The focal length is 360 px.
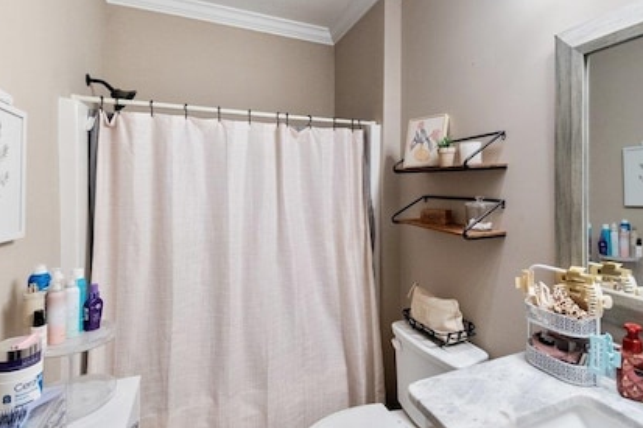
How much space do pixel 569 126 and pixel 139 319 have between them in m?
1.76

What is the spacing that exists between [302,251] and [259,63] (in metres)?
1.32

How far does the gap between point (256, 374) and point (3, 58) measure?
1468 mm

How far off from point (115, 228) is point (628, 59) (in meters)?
1.88

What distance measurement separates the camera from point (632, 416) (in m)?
0.74

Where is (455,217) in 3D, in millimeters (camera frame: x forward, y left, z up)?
(1496, -583, -11)

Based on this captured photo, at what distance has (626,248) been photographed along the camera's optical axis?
2.94ft

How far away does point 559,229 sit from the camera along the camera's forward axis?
3.39 feet

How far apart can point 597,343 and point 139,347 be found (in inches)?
65.4

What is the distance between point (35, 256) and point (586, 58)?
1826mm

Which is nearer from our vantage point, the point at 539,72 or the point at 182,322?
the point at 539,72

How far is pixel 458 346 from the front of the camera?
4.51ft

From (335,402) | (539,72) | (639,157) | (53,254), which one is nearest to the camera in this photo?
(639,157)

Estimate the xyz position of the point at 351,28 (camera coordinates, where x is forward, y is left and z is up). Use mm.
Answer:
(2237, -206, 1169)

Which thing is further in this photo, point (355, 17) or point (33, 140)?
point (355, 17)

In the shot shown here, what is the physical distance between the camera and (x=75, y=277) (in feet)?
4.22

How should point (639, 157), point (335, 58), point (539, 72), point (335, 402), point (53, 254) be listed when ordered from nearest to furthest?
1. point (639, 157)
2. point (539, 72)
3. point (53, 254)
4. point (335, 402)
5. point (335, 58)

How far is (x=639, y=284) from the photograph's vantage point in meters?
0.87

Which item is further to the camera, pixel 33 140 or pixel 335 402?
pixel 335 402

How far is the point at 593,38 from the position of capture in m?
0.91

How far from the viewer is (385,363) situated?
2008mm

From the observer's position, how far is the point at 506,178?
1236mm

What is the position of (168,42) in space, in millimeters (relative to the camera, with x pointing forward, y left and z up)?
(2215, 871, 1013)
